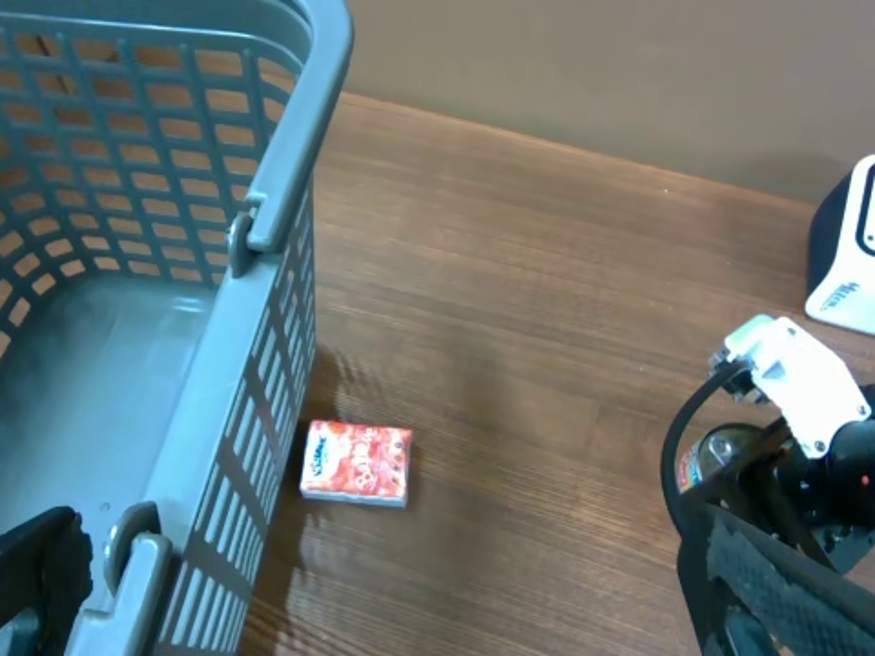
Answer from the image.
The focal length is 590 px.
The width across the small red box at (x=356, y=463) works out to 7.2 cm.
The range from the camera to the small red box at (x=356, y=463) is 40.8 cm.
